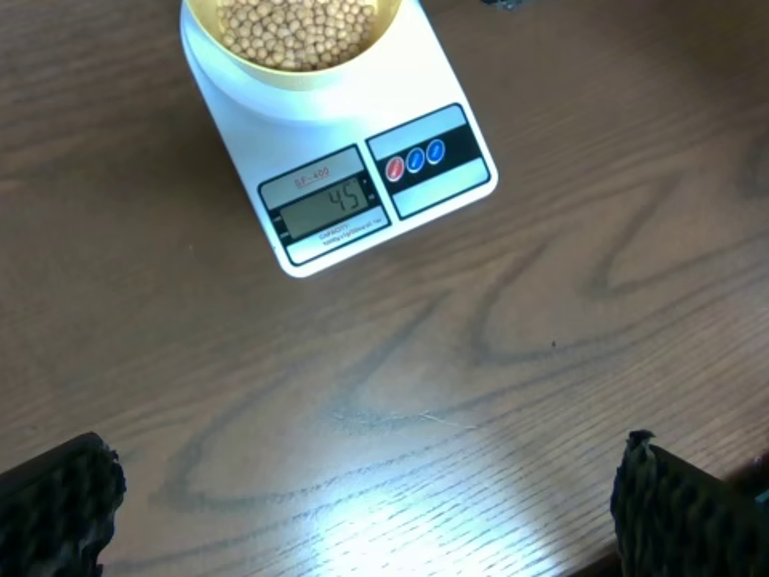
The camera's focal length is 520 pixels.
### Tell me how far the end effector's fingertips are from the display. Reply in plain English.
Measured at the fingertips, my distance to the display is 25 cm.

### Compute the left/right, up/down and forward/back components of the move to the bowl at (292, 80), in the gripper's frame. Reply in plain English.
In the end effector's own frame, reaching the bowl at (292, 80) takes a move of 4 cm to the left, 5 cm up and 22 cm forward.

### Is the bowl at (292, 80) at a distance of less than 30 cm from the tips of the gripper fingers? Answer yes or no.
Yes.

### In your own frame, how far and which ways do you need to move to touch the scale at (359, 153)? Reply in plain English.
To bring the fingertips to the scale, the gripper must move 1 cm to the left, 1 cm up and 26 cm forward.

